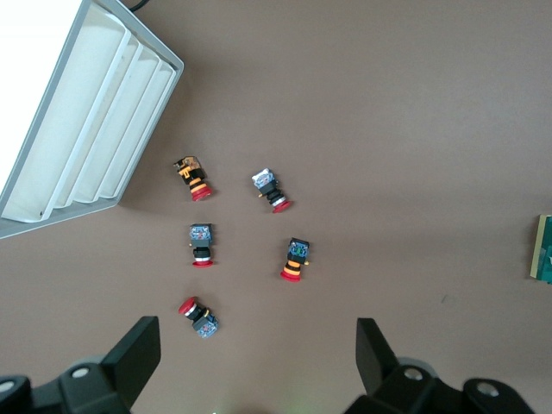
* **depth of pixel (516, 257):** 63 cm.
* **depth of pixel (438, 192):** 61 cm.
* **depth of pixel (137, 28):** 40 cm.
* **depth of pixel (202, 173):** 61 cm.
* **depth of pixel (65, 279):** 65 cm.
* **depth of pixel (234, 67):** 58 cm.
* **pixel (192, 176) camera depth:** 59 cm.
